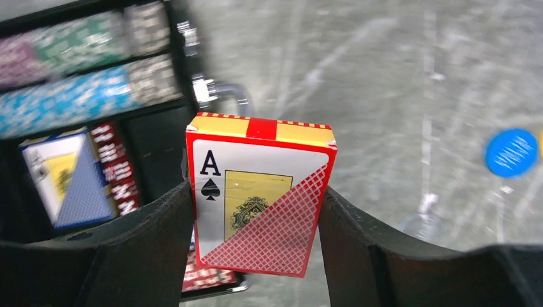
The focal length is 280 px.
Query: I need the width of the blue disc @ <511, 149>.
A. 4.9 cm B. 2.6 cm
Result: A
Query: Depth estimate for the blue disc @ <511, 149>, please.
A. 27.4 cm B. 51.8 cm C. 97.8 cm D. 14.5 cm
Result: A
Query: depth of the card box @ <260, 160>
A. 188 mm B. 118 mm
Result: B
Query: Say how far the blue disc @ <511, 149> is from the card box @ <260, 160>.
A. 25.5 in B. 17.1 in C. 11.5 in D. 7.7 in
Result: C
